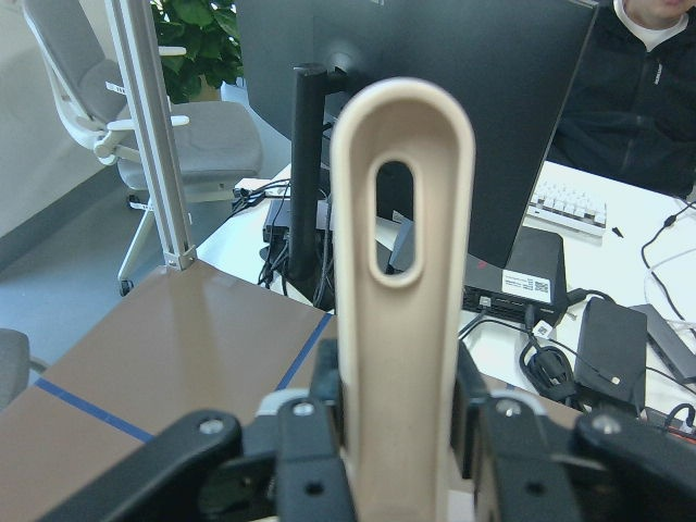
whats closer to the camera the surface at (x=378, y=278) or the surface at (x=20, y=257)
1) the surface at (x=378, y=278)
2) the surface at (x=20, y=257)
-> 1) the surface at (x=378, y=278)
delta depth the surface at (x=289, y=330) vs the surface at (x=592, y=415)?
1) 22.3in
2) 62.7in
3) 37.3in
-> 1) 22.3in
If I'm looking through this camera, how far away is the surface at (x=200, y=482)?
1) 8.8in
2) 13.5in
3) 5.8in
4) 3.8in
-> 4) 3.8in
is the surface at (x=200, y=139) more distant from the lens than the surface at (x=448, y=498)
1) No
2) Yes
-> 2) Yes
Can you estimate how far the surface at (x=592, y=415) is from the surface at (x=200, y=139)?
1) 413.0in
2) 75.5in
3) 234.4in
4) 133.1in
-> 2) 75.5in
What's the distance between the surface at (x=200, y=482) and the surface at (x=20, y=257)?
1) 209.9in
2) 98.1in
-> 2) 98.1in
